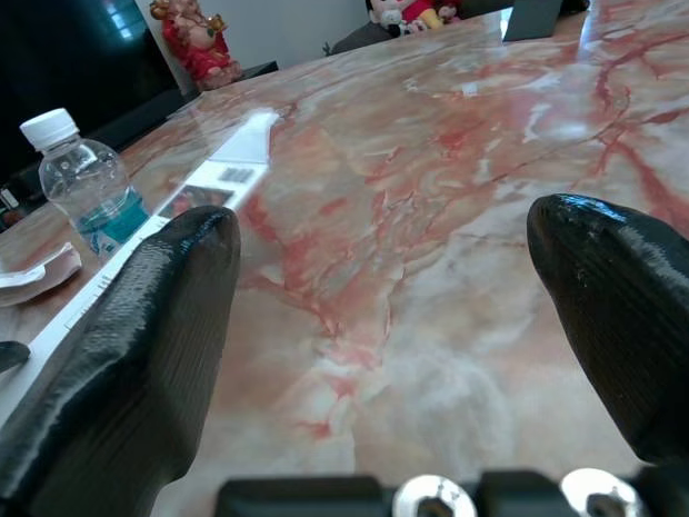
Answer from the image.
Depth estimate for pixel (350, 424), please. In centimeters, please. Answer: 19.3 centimeters
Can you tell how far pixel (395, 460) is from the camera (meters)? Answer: 0.174 meters
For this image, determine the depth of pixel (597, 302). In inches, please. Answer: 3.0 inches
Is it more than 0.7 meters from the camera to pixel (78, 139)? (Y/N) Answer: N
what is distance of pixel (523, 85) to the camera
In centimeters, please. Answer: 44.8 centimeters
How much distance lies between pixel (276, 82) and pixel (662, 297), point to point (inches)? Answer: 34.1 inches
